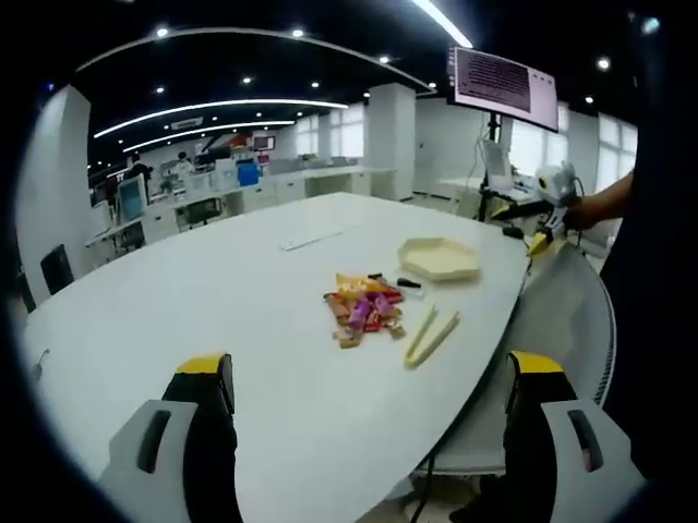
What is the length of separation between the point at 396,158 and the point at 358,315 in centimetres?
435.7

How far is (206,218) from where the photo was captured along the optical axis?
266.6 cm

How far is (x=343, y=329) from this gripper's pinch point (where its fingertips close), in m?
0.239

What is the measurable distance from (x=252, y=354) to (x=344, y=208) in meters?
0.889

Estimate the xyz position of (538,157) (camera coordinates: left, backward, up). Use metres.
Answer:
(-3.237, -3.141, 1.889)

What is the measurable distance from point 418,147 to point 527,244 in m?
4.787

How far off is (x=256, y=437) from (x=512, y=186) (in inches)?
55.67

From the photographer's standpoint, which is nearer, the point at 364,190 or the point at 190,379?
the point at 190,379

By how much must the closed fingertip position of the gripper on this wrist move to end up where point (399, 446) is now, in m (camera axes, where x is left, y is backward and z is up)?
(-0.039, -0.062, -0.154)

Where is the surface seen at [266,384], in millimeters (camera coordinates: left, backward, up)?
(135, -257, -171)

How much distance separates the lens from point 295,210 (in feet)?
3.602

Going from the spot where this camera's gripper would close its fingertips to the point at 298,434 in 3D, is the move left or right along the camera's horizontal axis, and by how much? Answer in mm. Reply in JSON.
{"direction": "left", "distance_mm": 75}

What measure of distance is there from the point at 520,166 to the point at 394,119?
2629 mm

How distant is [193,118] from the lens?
379.4 centimetres

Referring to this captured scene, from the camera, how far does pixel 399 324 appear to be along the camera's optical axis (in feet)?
1.198

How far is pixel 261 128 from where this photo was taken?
5683mm

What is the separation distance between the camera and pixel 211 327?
341 millimetres

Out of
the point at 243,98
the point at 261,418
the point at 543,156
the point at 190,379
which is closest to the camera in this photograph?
the point at 190,379

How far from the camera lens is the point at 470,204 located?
92.25 inches

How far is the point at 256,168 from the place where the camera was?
7.320 feet

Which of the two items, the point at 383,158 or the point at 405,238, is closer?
the point at 405,238

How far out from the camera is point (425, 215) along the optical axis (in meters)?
1.001

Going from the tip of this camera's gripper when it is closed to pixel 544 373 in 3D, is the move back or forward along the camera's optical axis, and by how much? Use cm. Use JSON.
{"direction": "back", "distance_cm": 5.7}

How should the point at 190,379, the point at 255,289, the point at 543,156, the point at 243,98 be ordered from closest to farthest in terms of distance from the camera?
the point at 190,379 < the point at 255,289 < the point at 543,156 < the point at 243,98

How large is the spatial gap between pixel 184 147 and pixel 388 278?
24.503 feet

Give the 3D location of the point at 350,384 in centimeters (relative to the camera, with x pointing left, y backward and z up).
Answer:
(2.1, -26.8, -16.5)

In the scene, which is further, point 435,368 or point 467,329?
point 467,329
